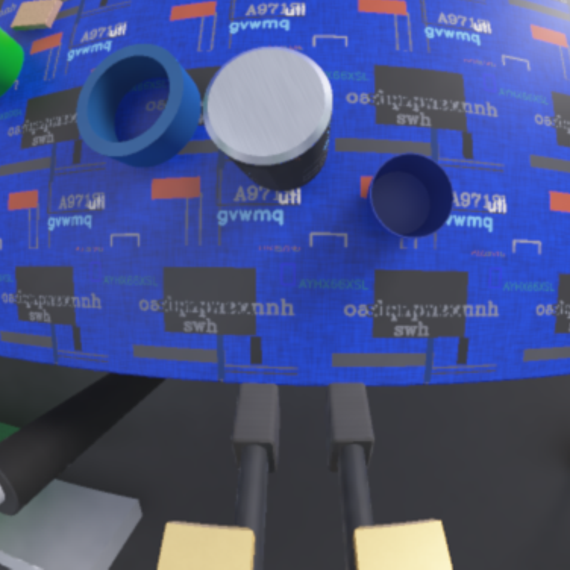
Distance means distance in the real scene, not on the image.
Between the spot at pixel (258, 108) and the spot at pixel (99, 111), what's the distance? ~0.181m
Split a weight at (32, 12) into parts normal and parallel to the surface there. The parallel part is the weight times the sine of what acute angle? ~0°
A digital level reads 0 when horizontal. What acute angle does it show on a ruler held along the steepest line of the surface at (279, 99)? ~0°
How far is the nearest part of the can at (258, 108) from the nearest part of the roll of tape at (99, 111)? ~0.042m
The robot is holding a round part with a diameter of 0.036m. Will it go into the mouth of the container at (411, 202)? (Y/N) Y
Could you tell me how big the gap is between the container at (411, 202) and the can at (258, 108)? ~0.038m
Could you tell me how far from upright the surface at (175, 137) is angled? ~0°
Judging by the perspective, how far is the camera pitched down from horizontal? ~83°
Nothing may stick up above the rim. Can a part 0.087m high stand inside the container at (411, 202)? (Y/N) N
